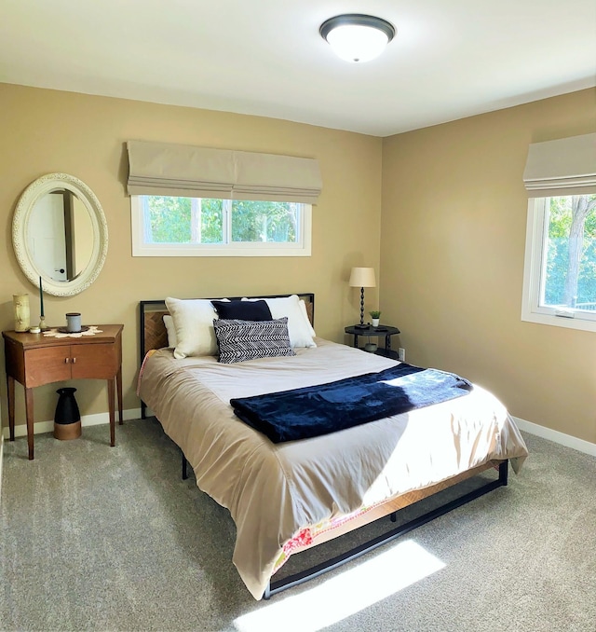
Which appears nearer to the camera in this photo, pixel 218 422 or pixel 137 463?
pixel 218 422

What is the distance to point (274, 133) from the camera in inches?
167

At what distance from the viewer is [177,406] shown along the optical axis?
114 inches

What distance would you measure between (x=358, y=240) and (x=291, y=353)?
168cm

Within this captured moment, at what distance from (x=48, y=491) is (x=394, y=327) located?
10.4 feet

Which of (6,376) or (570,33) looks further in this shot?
(6,376)

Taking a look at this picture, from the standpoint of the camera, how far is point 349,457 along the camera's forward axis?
2.16 m

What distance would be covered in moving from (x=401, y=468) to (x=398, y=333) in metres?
2.51

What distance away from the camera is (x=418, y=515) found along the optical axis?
2652mm

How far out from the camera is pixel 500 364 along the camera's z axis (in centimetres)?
393

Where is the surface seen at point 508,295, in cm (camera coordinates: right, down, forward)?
(161, -15, 382)

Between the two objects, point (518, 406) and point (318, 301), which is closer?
point (518, 406)

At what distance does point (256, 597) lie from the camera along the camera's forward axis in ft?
6.32

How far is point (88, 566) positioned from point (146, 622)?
0.46 m

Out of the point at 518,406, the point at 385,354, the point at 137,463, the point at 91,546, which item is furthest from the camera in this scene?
the point at 385,354

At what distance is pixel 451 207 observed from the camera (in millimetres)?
4238

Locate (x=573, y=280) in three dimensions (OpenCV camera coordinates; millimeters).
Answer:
(1901, -248, 3471)

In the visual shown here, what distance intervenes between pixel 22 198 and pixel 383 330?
3.02 meters

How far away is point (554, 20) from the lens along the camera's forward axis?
2.30 metres

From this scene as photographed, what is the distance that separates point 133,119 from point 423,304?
112 inches

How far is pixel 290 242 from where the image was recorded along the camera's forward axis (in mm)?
4520

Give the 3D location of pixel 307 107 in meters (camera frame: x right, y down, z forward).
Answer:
(0.08, -1.60, 3.87)

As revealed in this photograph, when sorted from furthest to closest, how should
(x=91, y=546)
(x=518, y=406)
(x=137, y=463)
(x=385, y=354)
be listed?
(x=385, y=354), (x=518, y=406), (x=137, y=463), (x=91, y=546)
